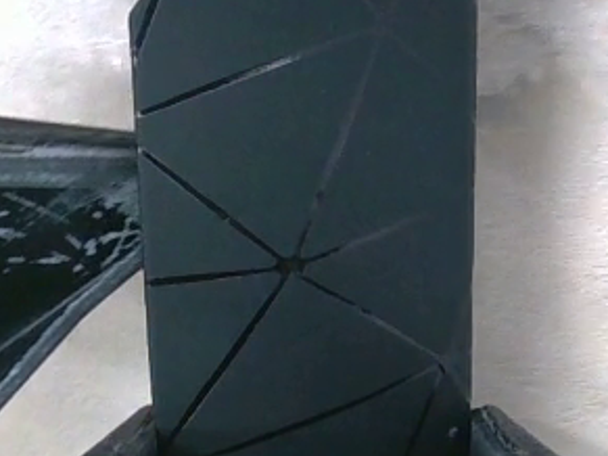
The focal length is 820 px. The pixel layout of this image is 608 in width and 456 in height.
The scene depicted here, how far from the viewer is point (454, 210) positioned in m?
0.130

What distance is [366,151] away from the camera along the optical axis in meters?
0.127

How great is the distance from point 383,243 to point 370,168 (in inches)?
0.46

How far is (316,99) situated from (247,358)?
0.041 meters

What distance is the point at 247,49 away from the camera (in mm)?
124

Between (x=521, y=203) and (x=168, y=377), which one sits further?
(x=521, y=203)

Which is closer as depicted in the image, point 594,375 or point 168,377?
point 168,377

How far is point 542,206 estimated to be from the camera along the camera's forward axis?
16.3 centimetres

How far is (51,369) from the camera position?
0.680 ft

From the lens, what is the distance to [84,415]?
8.09 inches

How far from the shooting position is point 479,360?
6.71 inches

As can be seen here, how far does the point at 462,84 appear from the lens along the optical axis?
0.129 m

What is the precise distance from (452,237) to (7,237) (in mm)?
68

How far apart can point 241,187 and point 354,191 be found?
0.056 feet

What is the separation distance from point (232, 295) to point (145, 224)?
1.7 centimetres

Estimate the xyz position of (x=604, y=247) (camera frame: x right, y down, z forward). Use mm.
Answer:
(59, 4, 160)

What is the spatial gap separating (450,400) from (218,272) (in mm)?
43

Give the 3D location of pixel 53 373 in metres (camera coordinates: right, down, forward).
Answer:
(-0.064, 0.037, 0.207)

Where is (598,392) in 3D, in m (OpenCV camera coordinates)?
(0.060, 0.033, 0.163)

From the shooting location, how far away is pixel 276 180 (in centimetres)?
12.6
